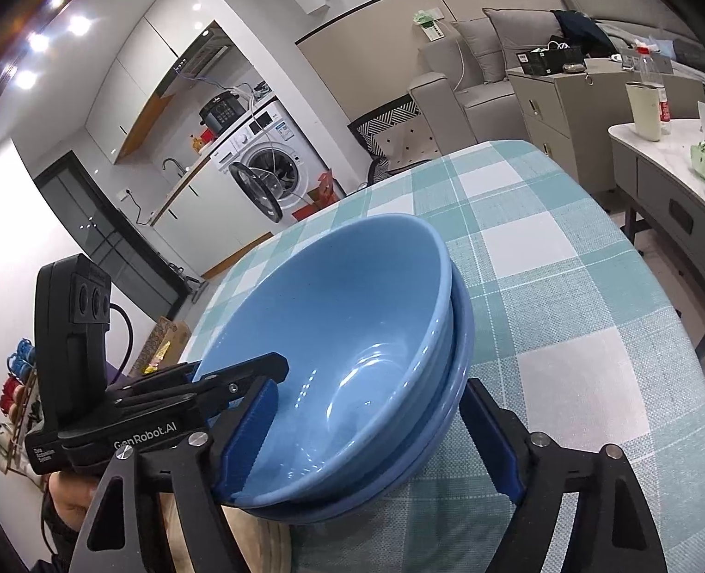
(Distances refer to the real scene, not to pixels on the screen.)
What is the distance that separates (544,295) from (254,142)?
1.739 m

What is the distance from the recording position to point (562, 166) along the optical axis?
0.667 meters

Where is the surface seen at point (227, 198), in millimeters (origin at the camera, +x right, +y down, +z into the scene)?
(-943, -672, 1918)

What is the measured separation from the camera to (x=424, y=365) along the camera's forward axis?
0.217 feet

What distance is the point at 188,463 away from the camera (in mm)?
55

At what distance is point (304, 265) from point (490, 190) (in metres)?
0.246

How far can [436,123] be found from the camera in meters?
1.101

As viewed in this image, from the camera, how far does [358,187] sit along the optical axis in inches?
66.35

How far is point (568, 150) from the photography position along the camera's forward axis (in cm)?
56.5

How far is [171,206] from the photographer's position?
2027 mm

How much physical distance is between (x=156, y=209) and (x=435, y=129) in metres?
2.611

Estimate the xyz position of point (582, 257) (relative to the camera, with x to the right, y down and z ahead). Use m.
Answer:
(0.183, -0.028, 0.171)

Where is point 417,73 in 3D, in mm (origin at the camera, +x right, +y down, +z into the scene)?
(406, -1457, 1482)

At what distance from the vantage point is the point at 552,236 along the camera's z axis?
20.4 cm

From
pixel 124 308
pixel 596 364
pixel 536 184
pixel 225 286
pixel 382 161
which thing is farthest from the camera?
pixel 382 161

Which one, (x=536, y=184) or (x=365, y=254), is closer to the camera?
(x=365, y=254)

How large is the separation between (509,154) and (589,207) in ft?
0.610

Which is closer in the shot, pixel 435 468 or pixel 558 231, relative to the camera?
pixel 435 468

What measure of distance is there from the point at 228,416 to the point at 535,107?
104.5 cm

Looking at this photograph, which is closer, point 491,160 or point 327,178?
point 491,160

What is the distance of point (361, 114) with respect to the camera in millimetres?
1803

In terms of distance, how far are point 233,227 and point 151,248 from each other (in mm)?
973

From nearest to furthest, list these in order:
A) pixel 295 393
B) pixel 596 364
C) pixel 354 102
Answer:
pixel 596 364 → pixel 295 393 → pixel 354 102
